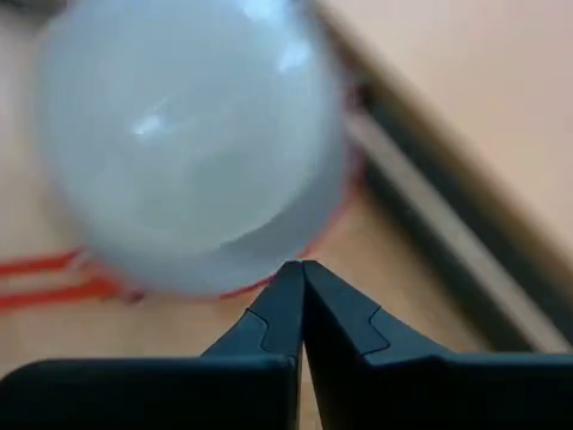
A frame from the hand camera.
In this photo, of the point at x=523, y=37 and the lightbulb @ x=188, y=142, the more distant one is the point at x=523, y=37.
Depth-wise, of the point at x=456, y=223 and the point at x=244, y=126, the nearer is the point at x=244, y=126.
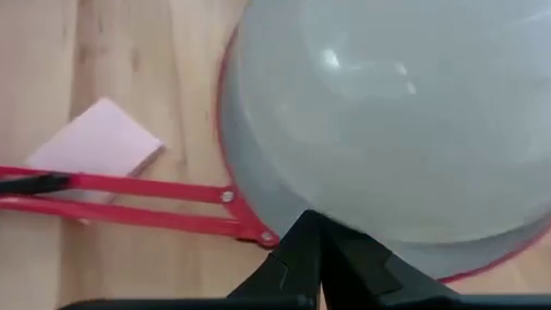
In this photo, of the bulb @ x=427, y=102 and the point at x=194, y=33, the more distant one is the point at x=194, y=33.
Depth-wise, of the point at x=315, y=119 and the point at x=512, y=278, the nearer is the point at x=315, y=119.
